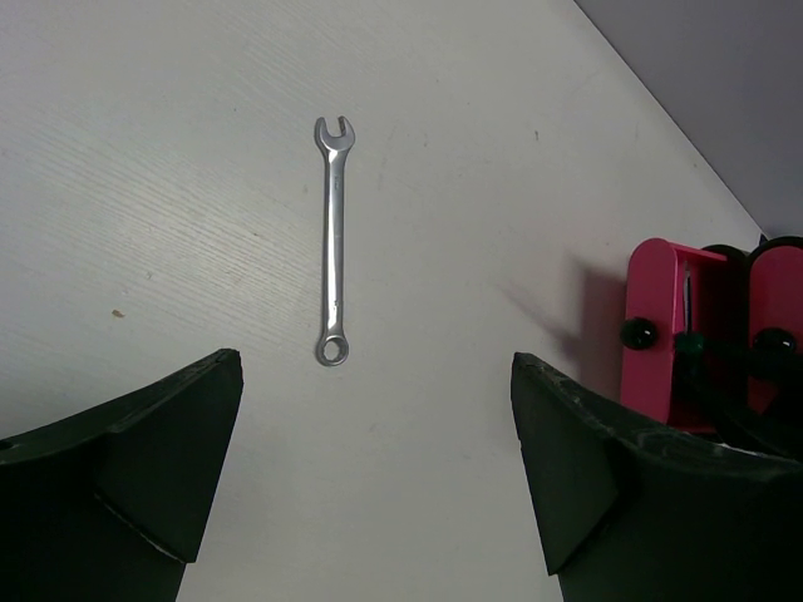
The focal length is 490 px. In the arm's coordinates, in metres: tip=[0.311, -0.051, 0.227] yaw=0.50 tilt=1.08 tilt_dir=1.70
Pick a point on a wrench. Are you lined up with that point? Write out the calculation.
Wrench: at (335, 147)
Where the gripper would land, going straight down: (207, 350)
Error right in the image ≈ 0.086 m
Error up in the image ≈ 0.153 m
Image right, in the arm's axes = (cos(yaw), sin(yaw)) = (cos(0.50), sin(0.50)) = (0.878, 0.479)
Image up, in the arm's axes = (-sin(yaw), cos(yaw)) = (-0.479, 0.878)
Move = error right × image right + error up × image up = 0.086 × (0.878, 0.479) + 0.153 × (-0.479, 0.878) = (0.002, 0.176) m
Goal = tip + move = (0.311, -0.051) + (0.002, 0.176) = (0.313, 0.125) m
Length of the move = √(0.002² + 0.176²) = 0.176 m
Lined up (within 0.02 m)? 0.176 ≥ 0.02, so no
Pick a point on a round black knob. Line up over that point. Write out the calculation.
Round black knob: at (640, 332)
Where the gripper would land, going straight down: (207, 350)
Error right in the image ≈ 0.341 m
Error up in the image ≈ 0.014 m
Image right, in the arm's axes = (cos(yaw), sin(yaw)) = (cos(0.50), sin(0.50)) = (0.878, 0.479)
Image up, in the arm's axes = (-sin(yaw), cos(yaw)) = (-0.479, 0.878)
Move = error right × image right + error up × image up = 0.341 × (0.878, 0.479) + 0.014 × (-0.479, 0.878) = (0.293, 0.176) m
Goal = tip + move = (0.311, -0.051) + (0.293, 0.176) = (0.604, 0.125) m
Length of the move = √(0.293² + 0.176²) = 0.342 m
Lined up before moving (within 0.02 m)? 0.342 ≥ 0.02, so no
